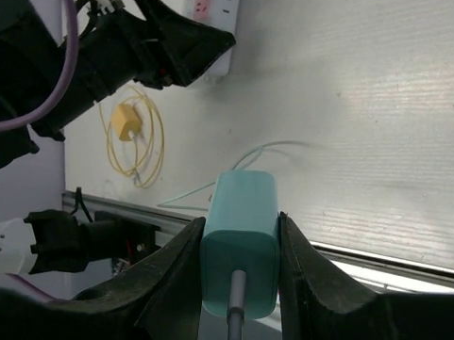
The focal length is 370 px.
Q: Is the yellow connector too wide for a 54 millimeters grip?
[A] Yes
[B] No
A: B
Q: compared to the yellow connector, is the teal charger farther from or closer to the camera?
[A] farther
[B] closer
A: B
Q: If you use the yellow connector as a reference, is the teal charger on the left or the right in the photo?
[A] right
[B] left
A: A
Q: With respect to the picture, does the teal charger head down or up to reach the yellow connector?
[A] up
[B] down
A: A
